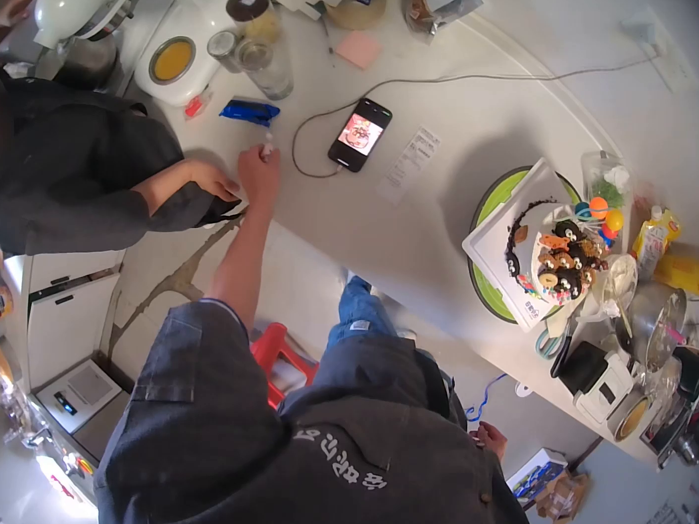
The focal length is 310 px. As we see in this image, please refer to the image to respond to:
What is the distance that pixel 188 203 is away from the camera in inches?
24.68

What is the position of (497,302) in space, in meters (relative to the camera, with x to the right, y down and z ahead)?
(0.270, 0.074, 0.507)

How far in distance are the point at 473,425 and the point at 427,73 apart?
6.260 feet

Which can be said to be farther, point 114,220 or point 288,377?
point 288,377

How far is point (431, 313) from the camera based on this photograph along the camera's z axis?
2.117 feet

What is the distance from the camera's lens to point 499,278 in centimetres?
49.0

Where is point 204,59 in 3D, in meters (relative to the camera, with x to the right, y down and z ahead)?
(-0.309, -0.448, 0.508)

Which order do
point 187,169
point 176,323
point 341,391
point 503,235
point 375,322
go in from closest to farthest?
point 176,323 → point 341,391 → point 503,235 → point 187,169 → point 375,322

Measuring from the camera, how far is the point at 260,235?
1.470 feet

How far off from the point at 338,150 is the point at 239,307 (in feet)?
1.183

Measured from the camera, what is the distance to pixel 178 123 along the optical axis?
56.4cm

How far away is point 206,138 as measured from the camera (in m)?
0.586

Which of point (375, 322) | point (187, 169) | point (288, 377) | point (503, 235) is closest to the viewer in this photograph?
point (503, 235)

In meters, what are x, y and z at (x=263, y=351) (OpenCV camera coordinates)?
(-0.363, 0.389, 1.245)

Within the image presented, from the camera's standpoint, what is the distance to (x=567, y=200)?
459 millimetres

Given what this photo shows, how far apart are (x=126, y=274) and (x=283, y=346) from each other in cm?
104.1

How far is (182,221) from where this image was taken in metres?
0.635

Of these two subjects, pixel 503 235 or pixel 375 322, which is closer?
pixel 503 235

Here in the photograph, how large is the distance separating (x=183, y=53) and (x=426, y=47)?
0.546 m

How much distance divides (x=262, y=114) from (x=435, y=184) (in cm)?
37.1

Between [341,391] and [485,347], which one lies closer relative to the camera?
[341,391]

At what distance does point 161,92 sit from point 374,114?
1.599ft

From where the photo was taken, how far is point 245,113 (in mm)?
530
